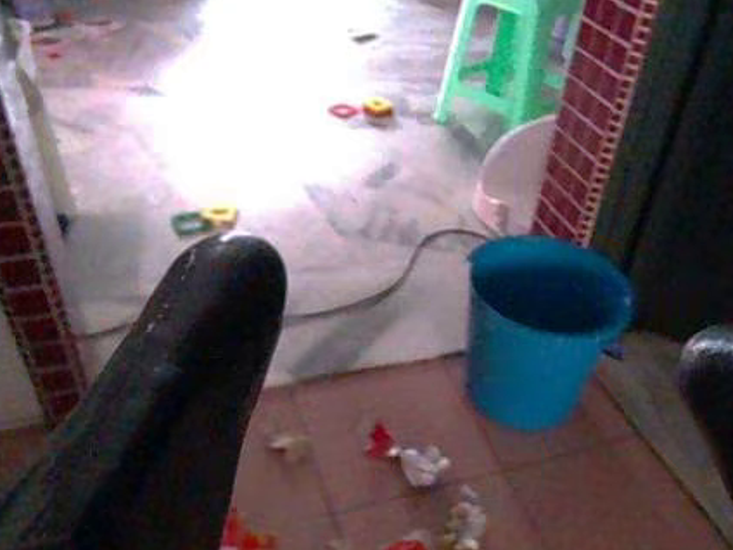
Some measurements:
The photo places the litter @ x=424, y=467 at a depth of 106 cm.
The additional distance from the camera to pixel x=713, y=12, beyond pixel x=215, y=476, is 98 cm.
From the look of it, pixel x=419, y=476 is 105 cm from the camera.
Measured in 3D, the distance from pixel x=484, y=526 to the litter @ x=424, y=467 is 13 cm.
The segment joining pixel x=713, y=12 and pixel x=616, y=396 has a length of 66 cm.
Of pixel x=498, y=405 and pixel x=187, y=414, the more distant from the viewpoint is pixel x=498, y=405.
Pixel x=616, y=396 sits 124 cm from the camera.
